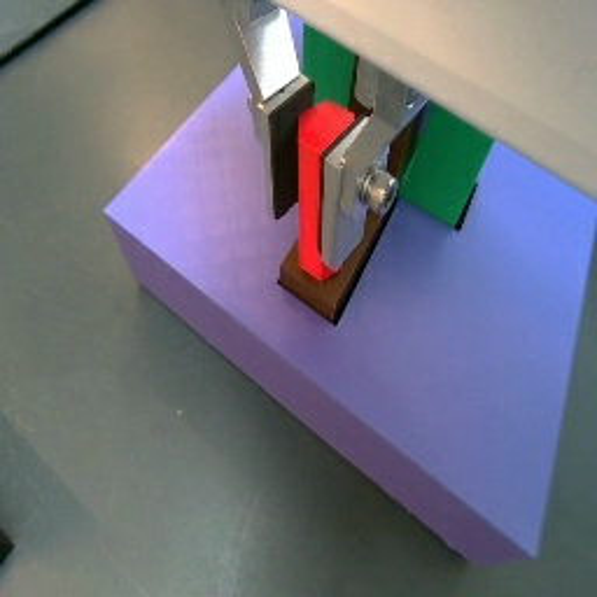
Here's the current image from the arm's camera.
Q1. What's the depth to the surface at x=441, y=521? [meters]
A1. Depth: 0.166 m.

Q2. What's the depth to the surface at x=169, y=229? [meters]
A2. Depth: 0.191 m.

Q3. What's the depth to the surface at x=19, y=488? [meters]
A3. Depth: 0.188 m.

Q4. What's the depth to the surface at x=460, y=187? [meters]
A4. Depth: 0.179 m.

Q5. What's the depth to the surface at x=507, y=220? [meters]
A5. Depth: 0.199 m.

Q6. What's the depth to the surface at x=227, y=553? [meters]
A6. Depth: 0.179 m.

